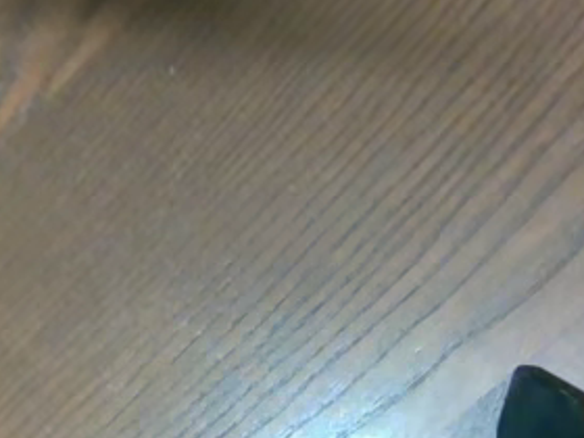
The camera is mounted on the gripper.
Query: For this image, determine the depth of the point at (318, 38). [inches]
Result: 9.3 in.
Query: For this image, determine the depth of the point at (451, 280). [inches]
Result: 9.5 in.
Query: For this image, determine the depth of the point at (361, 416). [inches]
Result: 9.7 in.
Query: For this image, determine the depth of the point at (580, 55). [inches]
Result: 9.2 in.
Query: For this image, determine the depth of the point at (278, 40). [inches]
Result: 9.3 in.
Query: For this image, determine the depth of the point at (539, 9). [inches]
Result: 9.2 in.
